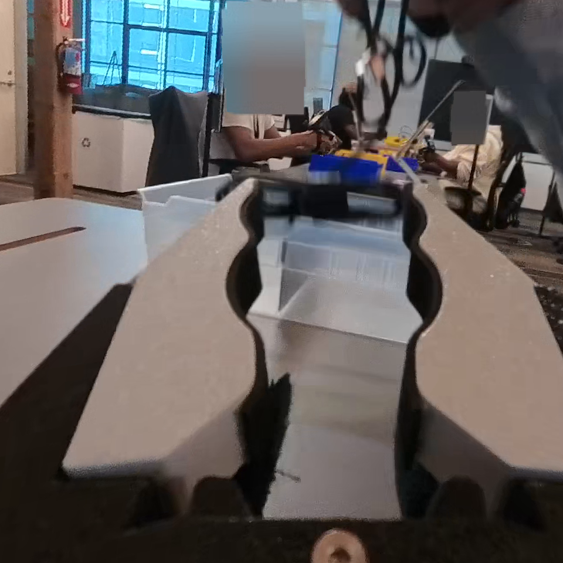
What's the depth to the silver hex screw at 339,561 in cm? Roughly 5.6 cm from the viewpoint.
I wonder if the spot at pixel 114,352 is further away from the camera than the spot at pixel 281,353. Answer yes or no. no
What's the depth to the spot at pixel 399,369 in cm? 38.2 cm or so.
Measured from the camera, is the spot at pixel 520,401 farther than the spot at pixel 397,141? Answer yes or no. no
